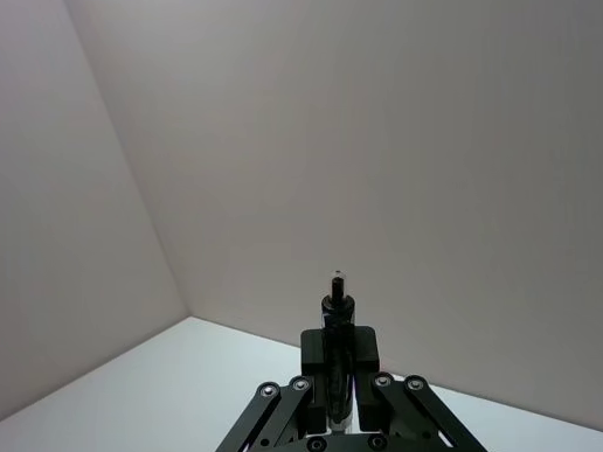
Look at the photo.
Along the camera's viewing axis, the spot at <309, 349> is 15 cm out.
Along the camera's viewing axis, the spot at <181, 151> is 73 cm out.
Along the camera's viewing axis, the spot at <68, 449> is 64 cm out.
